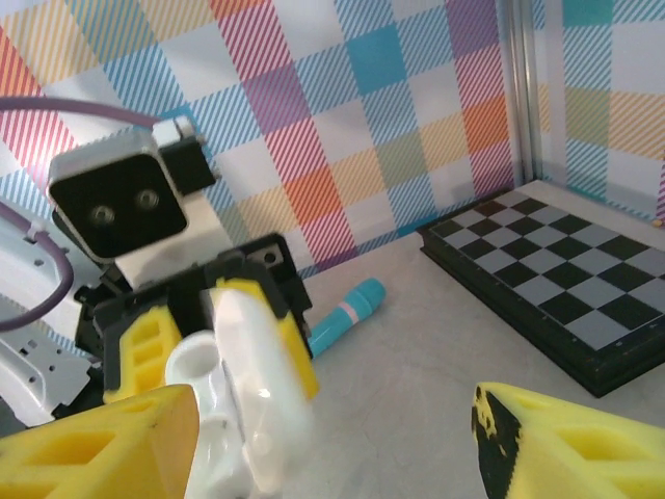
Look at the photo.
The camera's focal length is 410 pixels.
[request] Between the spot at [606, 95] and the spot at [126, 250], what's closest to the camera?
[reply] spot at [126, 250]
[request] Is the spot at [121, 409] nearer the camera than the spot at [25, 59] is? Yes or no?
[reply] Yes
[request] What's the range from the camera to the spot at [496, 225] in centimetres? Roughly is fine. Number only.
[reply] 61
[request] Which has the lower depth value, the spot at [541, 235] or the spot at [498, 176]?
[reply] spot at [541, 235]
